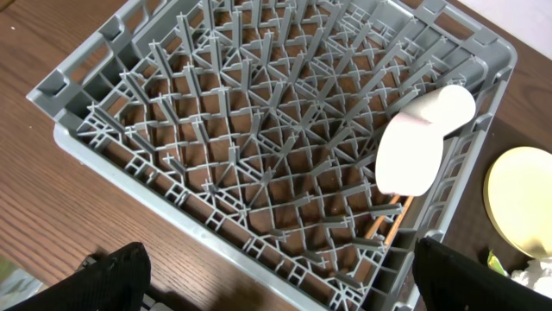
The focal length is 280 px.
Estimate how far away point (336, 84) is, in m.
0.462
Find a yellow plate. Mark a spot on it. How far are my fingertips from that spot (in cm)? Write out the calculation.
Where the fingertips would meet: at (275, 255), depth ≈ 9.5 cm
Yellow plate: at (518, 180), depth ≈ 47.5 cm
Ahead = object depth - fingertip depth = 47.5 - 9.5 = 38.0 cm
Right of the fingertips ≈ 41.3 cm
Down from the fingertips ≈ 0.7 cm
Total distance = √(ahead² + right² + down²) = √(38.0² + 41.3² + 0.7²) = 56.1 cm
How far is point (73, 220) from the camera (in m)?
0.368
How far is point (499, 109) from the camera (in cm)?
51.2
